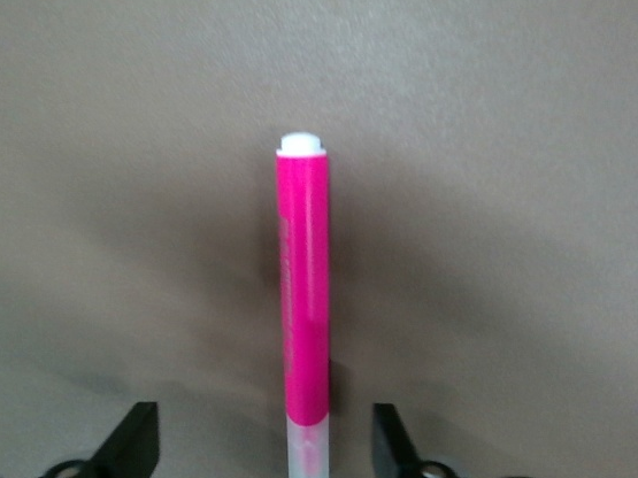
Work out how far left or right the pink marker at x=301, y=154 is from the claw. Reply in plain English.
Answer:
I need to move sideways to line up with the pink marker, and the move is 0.013 meters right.
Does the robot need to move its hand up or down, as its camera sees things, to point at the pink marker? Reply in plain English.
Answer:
For the fingers to point right at the pink marker, the wrist-cam view says move up.
